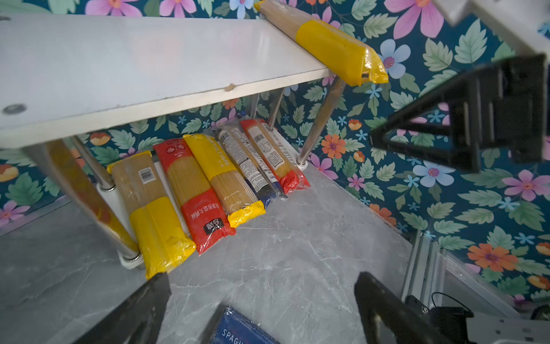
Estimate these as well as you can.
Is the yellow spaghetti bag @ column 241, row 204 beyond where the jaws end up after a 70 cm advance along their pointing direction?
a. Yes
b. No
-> b.
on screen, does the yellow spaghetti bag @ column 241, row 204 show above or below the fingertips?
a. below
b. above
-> b.
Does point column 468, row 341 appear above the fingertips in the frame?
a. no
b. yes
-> a.
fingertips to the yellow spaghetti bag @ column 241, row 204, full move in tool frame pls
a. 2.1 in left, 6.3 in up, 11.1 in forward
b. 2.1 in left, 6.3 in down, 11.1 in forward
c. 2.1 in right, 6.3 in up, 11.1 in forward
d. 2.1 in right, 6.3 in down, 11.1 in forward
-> b.
